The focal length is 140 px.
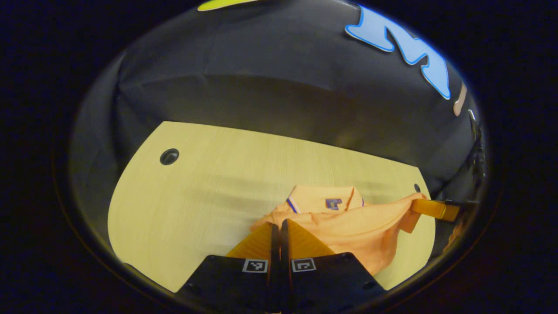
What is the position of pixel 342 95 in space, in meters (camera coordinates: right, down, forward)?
(0.157, -0.184, 0.285)

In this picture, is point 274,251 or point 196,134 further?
point 196,134

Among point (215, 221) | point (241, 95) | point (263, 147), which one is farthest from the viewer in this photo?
point (263, 147)

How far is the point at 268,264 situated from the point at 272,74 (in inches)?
14.01

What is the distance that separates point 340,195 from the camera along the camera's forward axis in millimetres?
287

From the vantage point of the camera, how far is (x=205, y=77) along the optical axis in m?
0.26

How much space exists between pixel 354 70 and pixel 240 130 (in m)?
0.37

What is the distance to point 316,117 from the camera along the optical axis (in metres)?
0.34

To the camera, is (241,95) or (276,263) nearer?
(276,263)

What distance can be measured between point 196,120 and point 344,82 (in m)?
0.43

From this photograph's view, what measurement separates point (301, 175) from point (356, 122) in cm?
23.5

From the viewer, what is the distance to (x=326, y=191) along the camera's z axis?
0.967ft

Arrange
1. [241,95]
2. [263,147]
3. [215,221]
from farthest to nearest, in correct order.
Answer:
[263,147] → [241,95] → [215,221]

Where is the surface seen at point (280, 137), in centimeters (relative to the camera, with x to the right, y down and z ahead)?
(0.6, -8.1, 40.9)

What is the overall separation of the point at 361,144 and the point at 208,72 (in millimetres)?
511

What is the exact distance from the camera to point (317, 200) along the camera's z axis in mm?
275

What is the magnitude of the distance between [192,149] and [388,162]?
0.70 m

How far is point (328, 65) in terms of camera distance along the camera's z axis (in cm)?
23.2

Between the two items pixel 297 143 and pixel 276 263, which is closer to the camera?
pixel 276 263

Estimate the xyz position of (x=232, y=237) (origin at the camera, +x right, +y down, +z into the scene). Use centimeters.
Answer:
(-8.3, 15.5, 20.6)

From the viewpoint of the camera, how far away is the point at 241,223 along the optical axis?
22.9 cm

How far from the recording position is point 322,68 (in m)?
0.24

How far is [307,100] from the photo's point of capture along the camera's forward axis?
31.0cm
